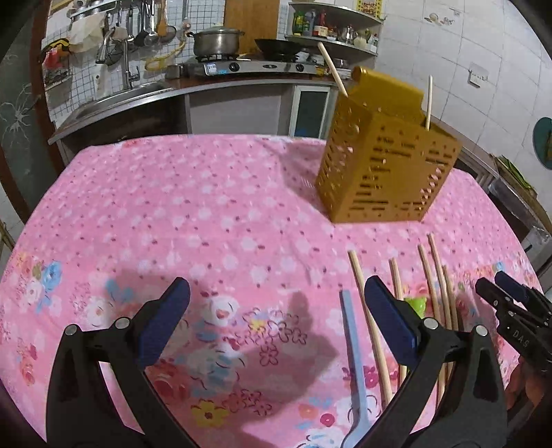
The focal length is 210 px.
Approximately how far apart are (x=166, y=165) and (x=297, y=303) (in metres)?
0.26

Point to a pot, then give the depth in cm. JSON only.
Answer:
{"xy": [217, 41], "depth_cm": 74.4}

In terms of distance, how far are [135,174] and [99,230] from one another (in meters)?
0.11

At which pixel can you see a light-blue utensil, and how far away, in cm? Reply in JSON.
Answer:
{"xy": [354, 348], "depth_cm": 13.7}

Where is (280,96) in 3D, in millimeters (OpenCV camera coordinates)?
(25, -693, 1060)

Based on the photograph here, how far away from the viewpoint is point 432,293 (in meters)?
0.17

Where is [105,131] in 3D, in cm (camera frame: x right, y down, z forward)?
(-71.1, -36.8, 61.7)

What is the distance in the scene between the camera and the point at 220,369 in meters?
0.12

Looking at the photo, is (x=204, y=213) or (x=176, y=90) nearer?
(x=204, y=213)

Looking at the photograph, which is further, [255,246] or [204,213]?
[204,213]

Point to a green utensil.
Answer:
[416,305]

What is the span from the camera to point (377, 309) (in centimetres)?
8.9

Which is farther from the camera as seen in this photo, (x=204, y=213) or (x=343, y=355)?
(x=204, y=213)

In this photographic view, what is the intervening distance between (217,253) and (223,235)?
2.2 centimetres

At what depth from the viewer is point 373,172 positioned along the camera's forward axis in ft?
0.62

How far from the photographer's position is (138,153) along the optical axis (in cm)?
29.5

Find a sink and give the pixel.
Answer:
[138, 93]

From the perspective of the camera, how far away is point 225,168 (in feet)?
0.93

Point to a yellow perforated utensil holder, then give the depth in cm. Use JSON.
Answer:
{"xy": [383, 165], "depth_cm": 18.3}

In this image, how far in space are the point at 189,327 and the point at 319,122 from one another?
1.44 metres

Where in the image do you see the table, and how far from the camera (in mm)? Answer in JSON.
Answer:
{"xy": [173, 207], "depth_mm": 219}

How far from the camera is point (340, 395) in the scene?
11.0cm

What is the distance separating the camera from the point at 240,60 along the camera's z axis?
0.83 m
